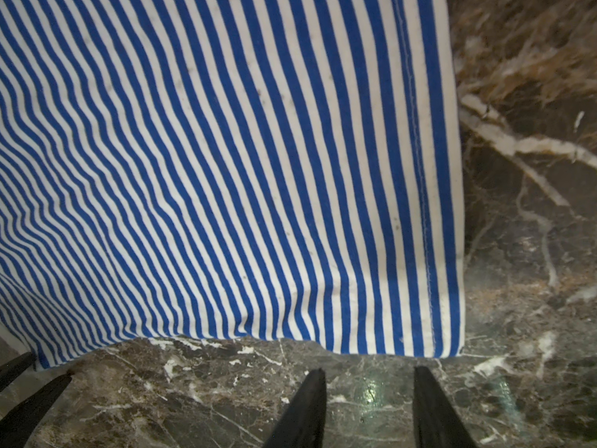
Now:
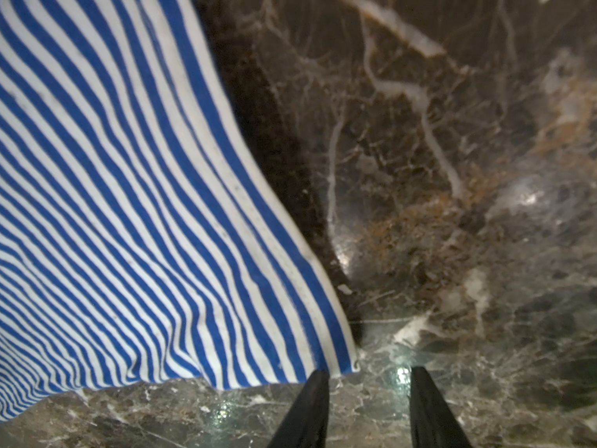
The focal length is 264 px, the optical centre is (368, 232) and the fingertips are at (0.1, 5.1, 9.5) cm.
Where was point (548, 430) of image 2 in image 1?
out of view
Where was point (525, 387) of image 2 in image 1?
[561, 418]
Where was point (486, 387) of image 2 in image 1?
[532, 414]
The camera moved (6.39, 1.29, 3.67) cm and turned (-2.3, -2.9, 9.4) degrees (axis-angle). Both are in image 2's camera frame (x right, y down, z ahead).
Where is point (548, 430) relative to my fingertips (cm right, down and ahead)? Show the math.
Match in image 1: out of view, so can't triangulate
Depth ≈ 11.3 cm
Right of the camera ≈ 7.7 cm
Down from the camera ≈ 7.9 cm
Offset = (right, down, depth) − fingertips = (7.7, 7.9, 11.3) − (0.1, 5.1, 9.5) = (7.6, 2.8, 1.8) cm
If I closed now, would that point be between the fingertips? no
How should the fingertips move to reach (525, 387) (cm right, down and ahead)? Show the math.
Match in image 1: (561, 418)
Lens distortion: small
Without the rotation = (561, 418) rotated by (2.3, 2.9, -9.4) degrees = (605, 375)
Shift in x = 605 − 525 = 80 px
Pixels from centre = 605 − 368 = 237 px
Depth = (focal length × move right − pixels from centre × move ahead) / shift = (264 × 6.39 − 237 × 3.67) / 80 = (1686.96 − 869.79) / 80 = 817.17 / 80 = 10.2 cm
Right of the camera ≈ 6.1 cm
Down from the camera ≈ 5.6 cm
Offset = (right, down, depth) − fingertips = (6.1, 5.6, 10.2) − (0.1, 5.1, 9.5) = (6.0, 0.5, 0.7) cm
If I closed now, would that point be between the fingertips? no
